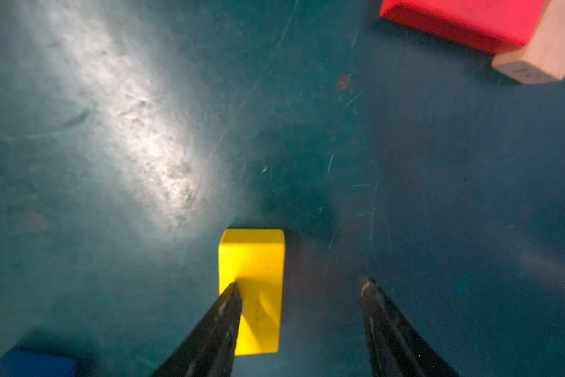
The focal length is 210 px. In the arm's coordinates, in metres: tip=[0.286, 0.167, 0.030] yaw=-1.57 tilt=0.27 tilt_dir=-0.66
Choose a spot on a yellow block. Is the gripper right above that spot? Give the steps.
Yellow block: pixel (252, 260)
Going straight down, the gripper lands at: (297, 273)
Error right in the image: about -0.023 m
Error up in the image: about 0.018 m
Image right, in the arm's axes = (cos(yaw), sin(yaw)) = (cos(-1.57), sin(-1.57)) = (0.001, -1.000)
Image up, in the arm's axes = (-sin(yaw), cos(yaw)) = (1.000, 0.001)
Move = error right * image right + error up * image up = -0.023 * (0.001, -1.000) + 0.018 * (1.000, 0.001) = (0.018, 0.023) m
Target = tip + move = (0.286, 0.167) + (0.018, 0.023) = (0.304, 0.190) m
Distance to move = sqrt(0.018^2 + 0.023^2) = 0.029 m
Lined up (within 0.02 m)? 0.029 >= 0.02, so no
